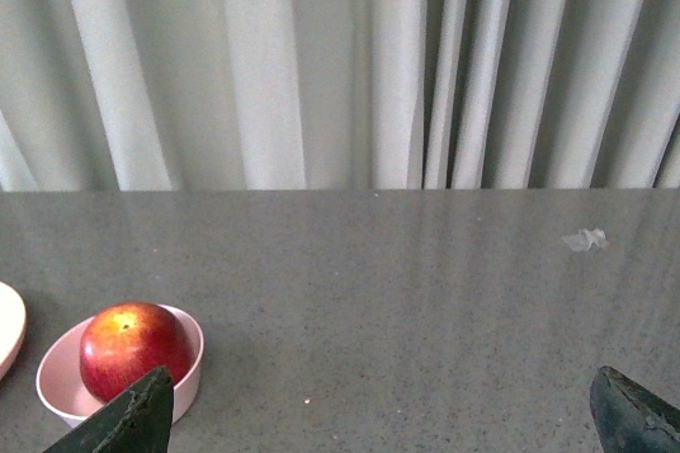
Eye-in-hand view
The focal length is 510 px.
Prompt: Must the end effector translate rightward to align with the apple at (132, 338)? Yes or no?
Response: No

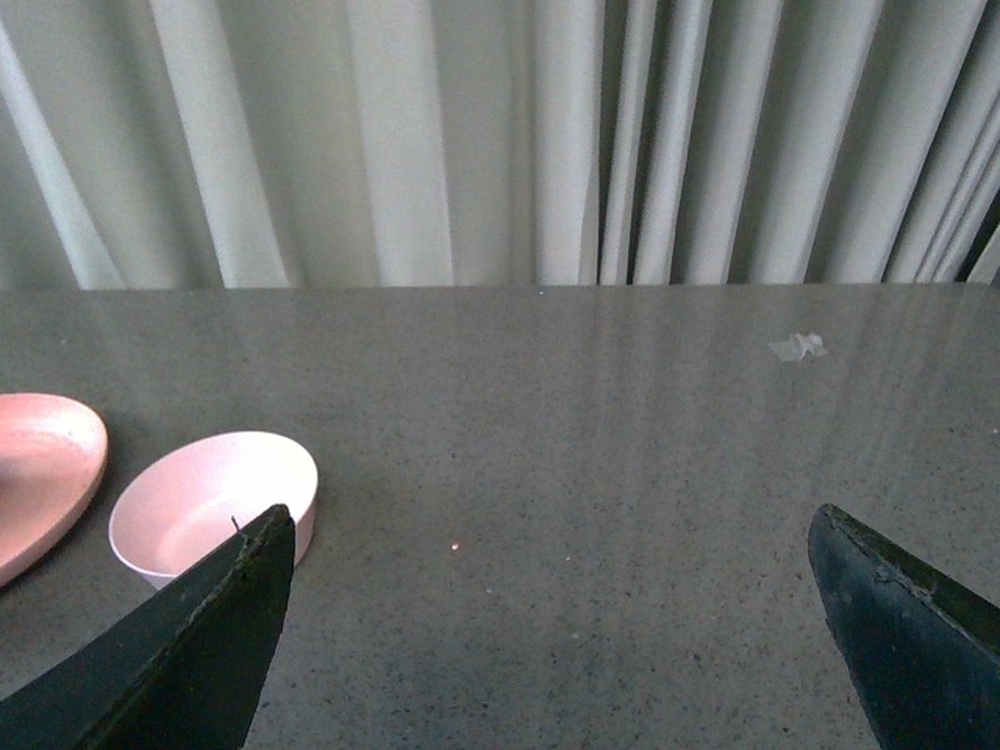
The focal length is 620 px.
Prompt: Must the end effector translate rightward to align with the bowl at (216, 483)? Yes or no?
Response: No

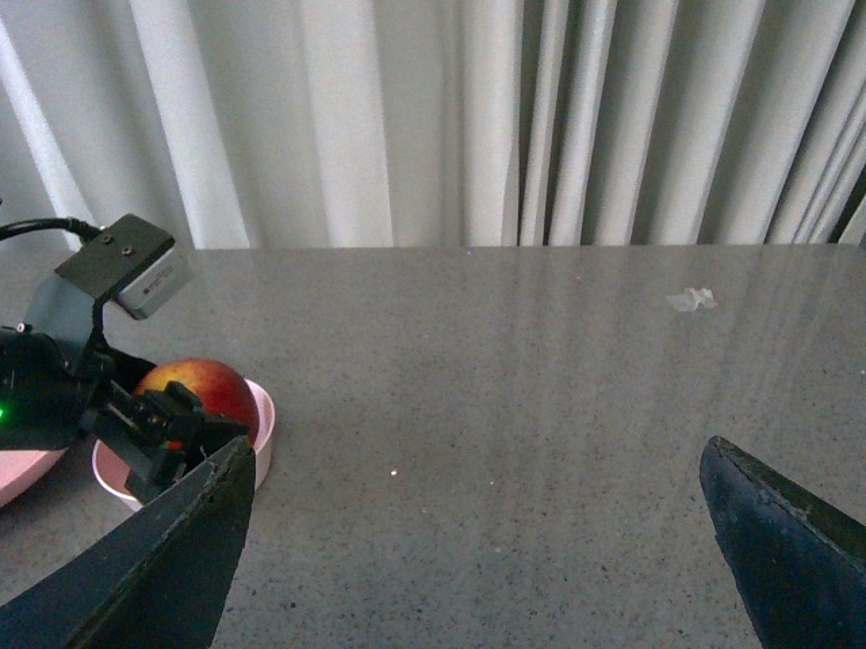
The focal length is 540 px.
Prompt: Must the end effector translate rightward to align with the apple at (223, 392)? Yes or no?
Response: No

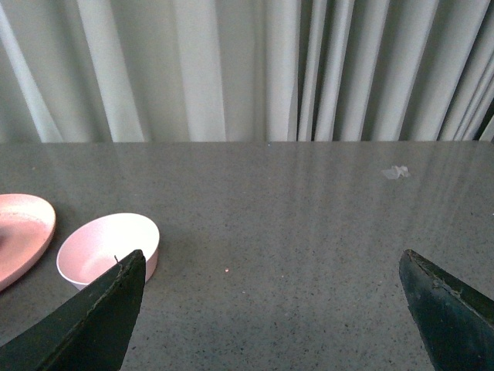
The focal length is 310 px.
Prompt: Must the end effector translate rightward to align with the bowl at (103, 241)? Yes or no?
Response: No

